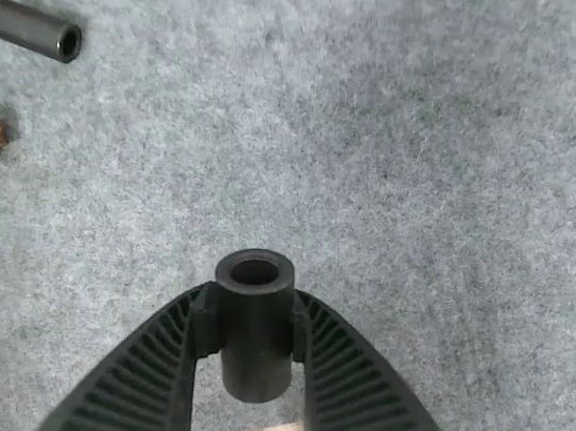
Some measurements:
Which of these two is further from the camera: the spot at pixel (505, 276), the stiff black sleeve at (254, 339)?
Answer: spot at pixel (505, 276)
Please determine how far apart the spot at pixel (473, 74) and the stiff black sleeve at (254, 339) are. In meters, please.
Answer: 0.162
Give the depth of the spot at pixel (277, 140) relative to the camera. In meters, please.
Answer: 0.220
